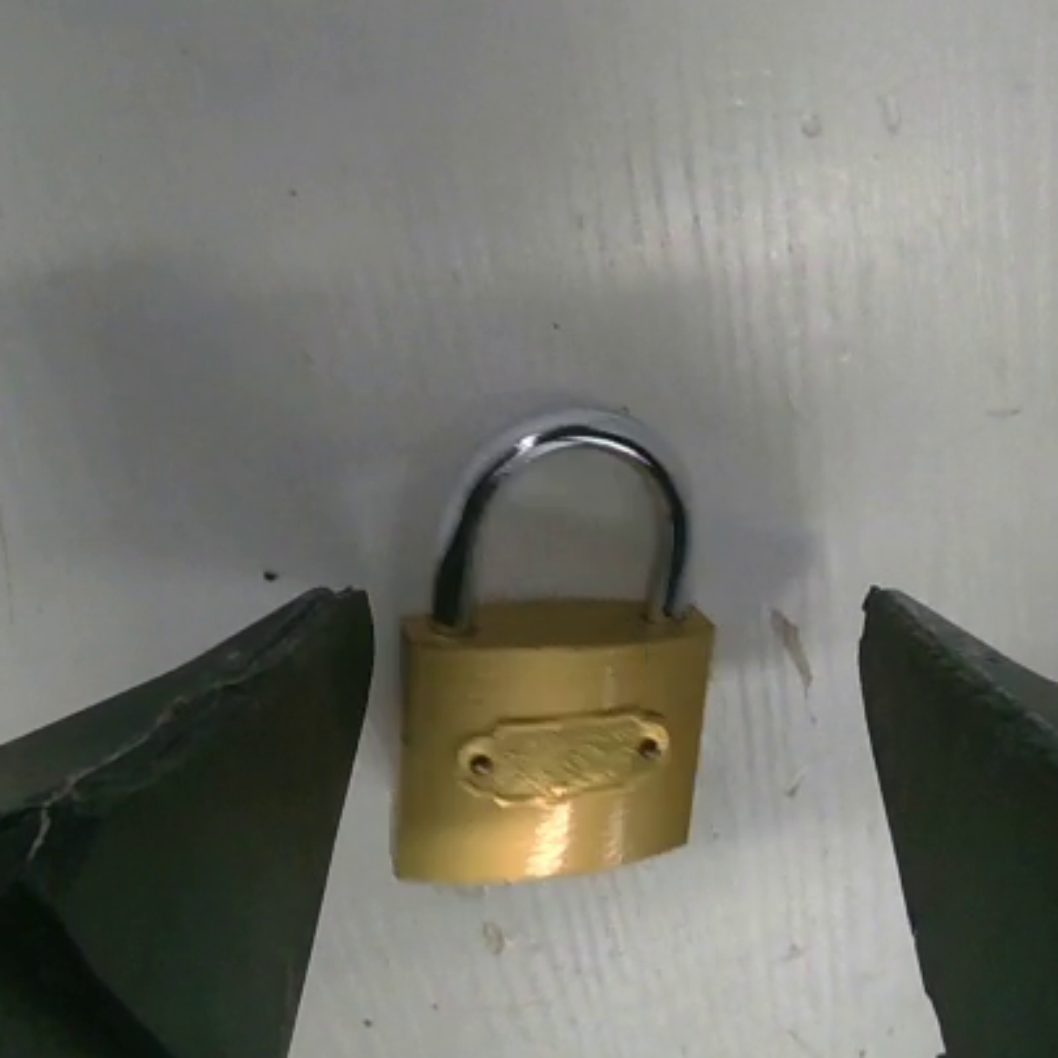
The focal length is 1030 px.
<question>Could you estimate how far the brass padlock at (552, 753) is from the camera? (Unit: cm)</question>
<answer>14.9cm</answer>
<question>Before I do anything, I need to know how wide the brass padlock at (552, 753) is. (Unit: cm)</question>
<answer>4.5cm</answer>
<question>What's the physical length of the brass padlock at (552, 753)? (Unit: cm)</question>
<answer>6.8cm</answer>
